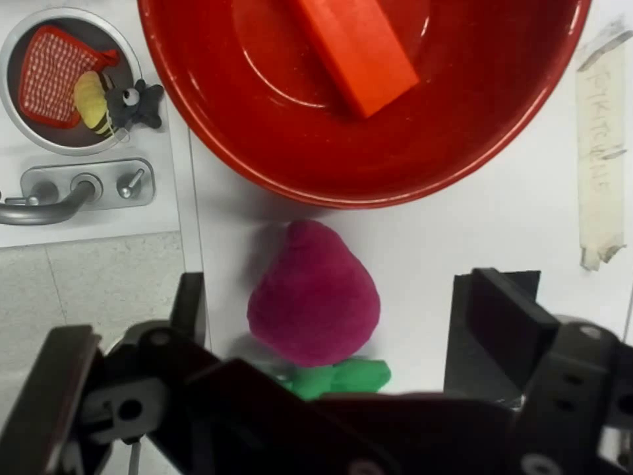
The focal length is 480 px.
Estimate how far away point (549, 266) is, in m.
0.261
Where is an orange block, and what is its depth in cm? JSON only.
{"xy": [347, 25], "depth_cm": 19.9}
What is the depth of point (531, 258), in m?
0.259
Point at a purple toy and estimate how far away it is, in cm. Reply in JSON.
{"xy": [314, 301], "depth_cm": 21.2}
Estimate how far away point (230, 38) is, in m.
0.206
